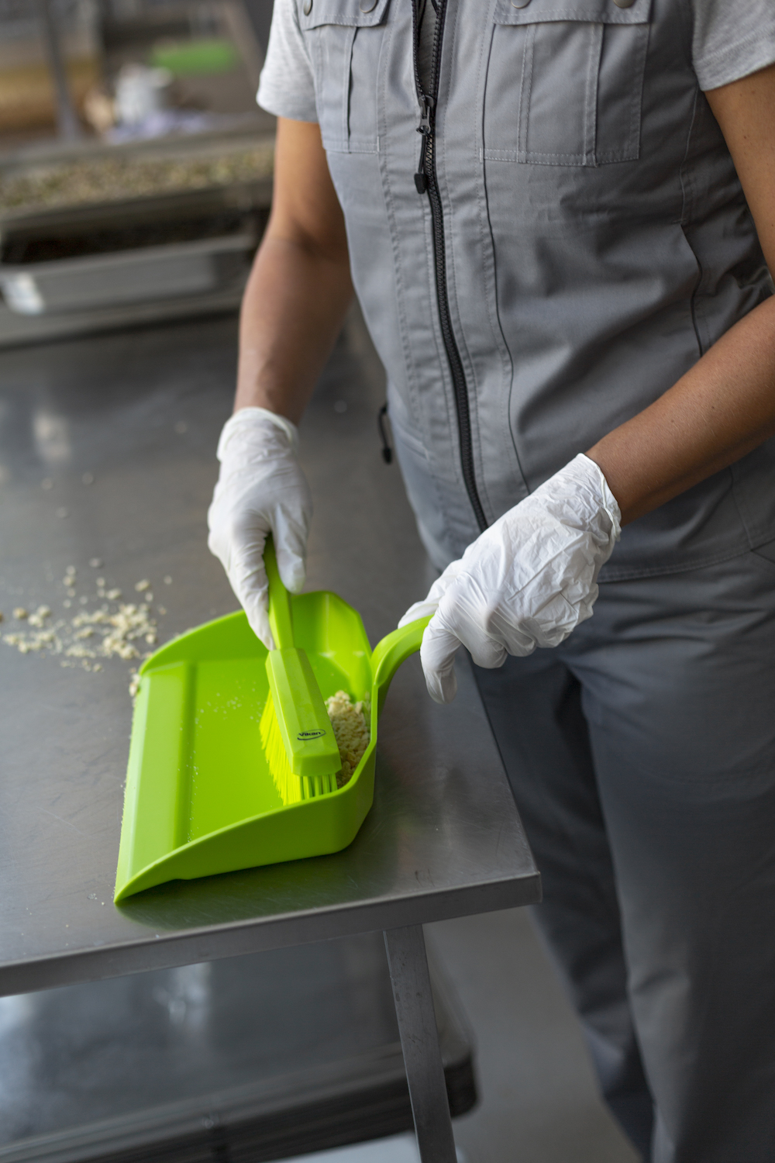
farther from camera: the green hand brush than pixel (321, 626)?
Nope
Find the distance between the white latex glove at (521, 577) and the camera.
Approximately 1162 mm.
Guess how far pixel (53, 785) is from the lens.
It's about 1232 mm away.
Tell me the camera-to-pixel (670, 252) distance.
1168 mm, roughly.
